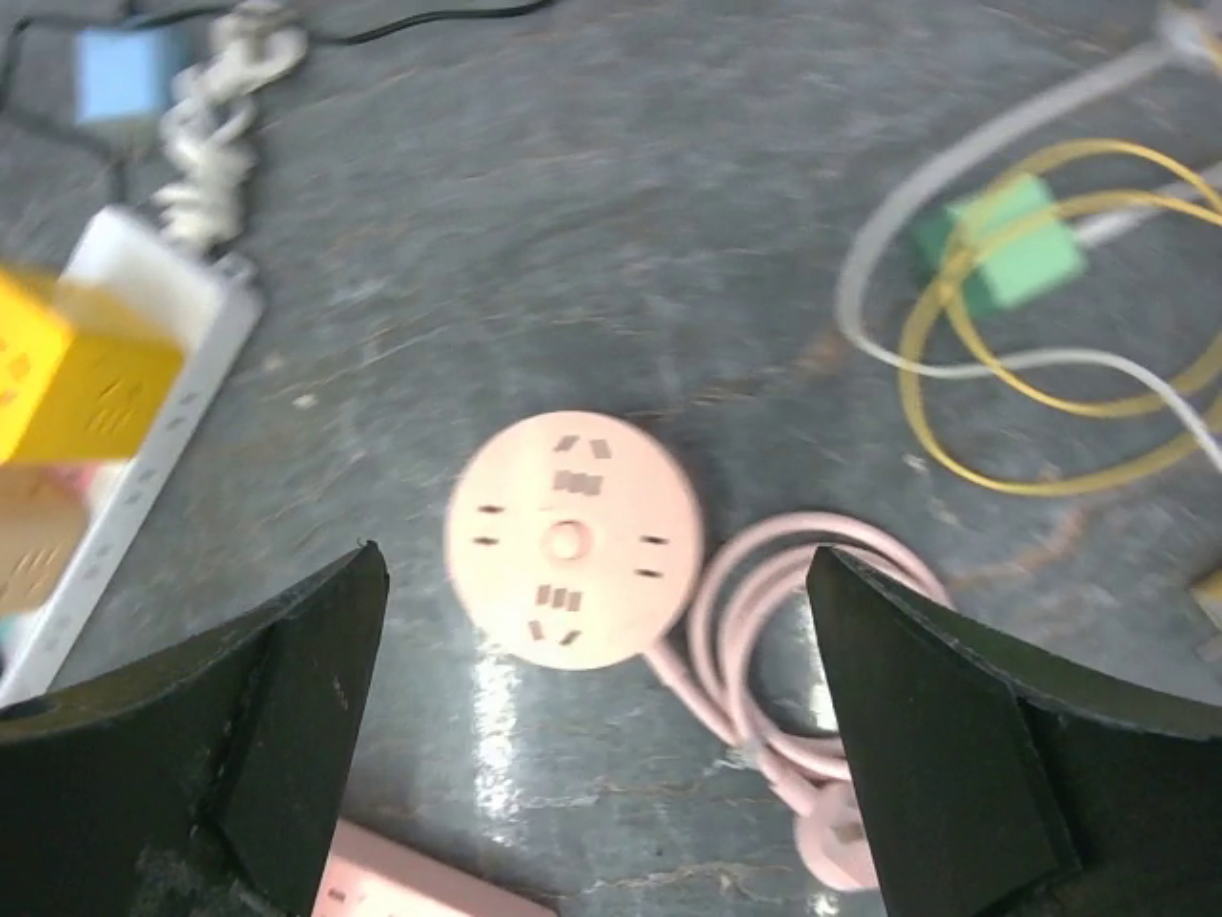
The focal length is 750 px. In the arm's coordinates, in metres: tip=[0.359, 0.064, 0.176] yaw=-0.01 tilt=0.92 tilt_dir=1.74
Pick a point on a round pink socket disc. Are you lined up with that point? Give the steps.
Round pink socket disc: pixel (575, 539)
Spot straight below the gripper: (679, 528)
Error right in the picture ~ -0.039 m
Error up in the picture ~ -0.004 m
Picture right, in the arm's axes = (cos(yaw), sin(yaw)) = (cos(-0.01), sin(-0.01)) = (1.000, -0.010)
Picture up, in the arm's axes = (-sin(yaw), cos(yaw)) = (0.010, 1.000)
Move = error right * picture right + error up * picture up = -0.039 * (1.000, -0.010) + (-0.004) * (0.010, 1.000) = (-0.039, -0.004) m
New position = tip + move = (0.359, 0.064) + (-0.039, -0.004) = (0.320, 0.060) m
Distance to move = sqrt((-0.039)**2 + (-0.004)**2) = 0.039 m
Lined up (within 0.02 m)? 0.039 >= 0.02, so no
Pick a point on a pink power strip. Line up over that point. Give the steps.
Pink power strip: pixel (375, 877)
Spot straight below the gripper: (679, 528)
Error right in the picture ~ -0.127 m
Error up in the picture ~ -0.145 m
Picture right, in the arm's axes = (cos(yaw), sin(yaw)) = (cos(-0.01), sin(-0.01)) = (1.000, -0.010)
Picture up, in the arm's axes = (-sin(yaw), cos(yaw)) = (0.010, 1.000)
Move = error right * picture right + error up * picture up = -0.127 * (1.000, -0.010) + (-0.145) * (0.010, 1.000) = (-0.128, -0.144) m
New position = tip + move = (0.359, 0.064) + (-0.128, -0.144) = (0.231, -0.080) m
Distance to move = sqrt((-0.128)**2 + (-0.144)**2) = 0.193 m
Lined up before moving (within 0.02 m)? 0.193 >= 0.02, so no
